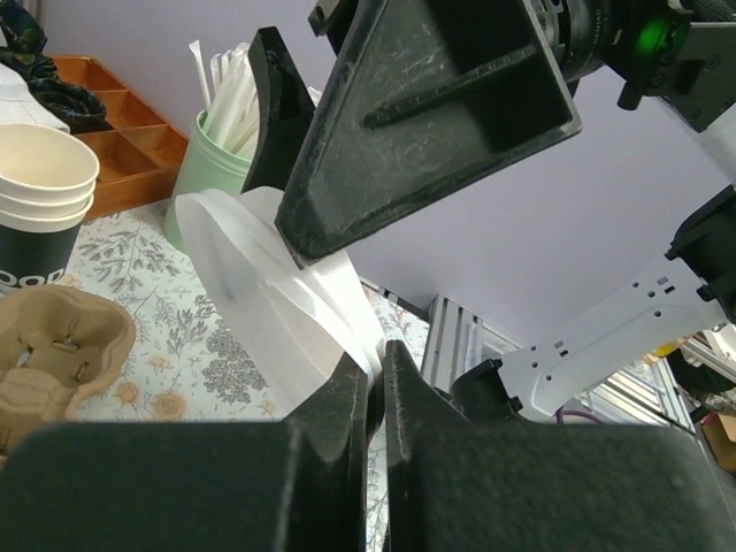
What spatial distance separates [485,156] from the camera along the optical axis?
127mm

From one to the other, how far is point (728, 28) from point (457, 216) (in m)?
0.56

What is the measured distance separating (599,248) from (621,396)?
32.8 cm

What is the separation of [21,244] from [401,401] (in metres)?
0.46

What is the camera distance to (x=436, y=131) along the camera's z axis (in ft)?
0.40

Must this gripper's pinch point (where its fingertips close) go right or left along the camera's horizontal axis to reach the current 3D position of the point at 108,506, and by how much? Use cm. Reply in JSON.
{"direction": "left", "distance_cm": 2.0}

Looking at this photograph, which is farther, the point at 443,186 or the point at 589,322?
the point at 589,322

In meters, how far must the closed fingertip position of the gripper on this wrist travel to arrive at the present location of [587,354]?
0.35

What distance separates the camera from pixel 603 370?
439 millimetres

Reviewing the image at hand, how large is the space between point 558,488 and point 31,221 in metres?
0.49

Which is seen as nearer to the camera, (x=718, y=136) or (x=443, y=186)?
(x=443, y=186)

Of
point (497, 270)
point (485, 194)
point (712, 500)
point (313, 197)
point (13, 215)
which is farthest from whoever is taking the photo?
point (497, 270)

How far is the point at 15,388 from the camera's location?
368 millimetres

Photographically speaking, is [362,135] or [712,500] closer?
[712,500]

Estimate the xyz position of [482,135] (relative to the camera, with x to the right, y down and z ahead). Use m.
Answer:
(0.030, -0.037, 0.127)

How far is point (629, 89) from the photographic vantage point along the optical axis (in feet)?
0.75

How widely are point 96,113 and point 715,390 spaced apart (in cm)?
161.3

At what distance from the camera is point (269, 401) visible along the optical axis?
0.53m

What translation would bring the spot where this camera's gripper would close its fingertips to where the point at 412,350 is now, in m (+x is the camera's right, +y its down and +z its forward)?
(0.060, 0.085, 0.552)

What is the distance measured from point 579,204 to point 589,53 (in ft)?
1.79

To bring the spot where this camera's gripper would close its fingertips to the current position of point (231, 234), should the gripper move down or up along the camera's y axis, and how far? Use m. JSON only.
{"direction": "up", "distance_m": 0.030}

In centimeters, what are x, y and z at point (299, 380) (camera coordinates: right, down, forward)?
(-1.8, 2.7, 12.9)

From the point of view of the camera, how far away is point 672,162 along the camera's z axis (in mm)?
655

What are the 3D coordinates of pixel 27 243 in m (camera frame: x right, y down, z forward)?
(-0.293, -0.028, 0.434)

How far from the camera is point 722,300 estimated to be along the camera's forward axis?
378 mm

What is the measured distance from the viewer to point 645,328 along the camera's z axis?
1.363 feet

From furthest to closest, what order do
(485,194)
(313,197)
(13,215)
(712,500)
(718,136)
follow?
(485,194), (13,215), (718,136), (313,197), (712,500)
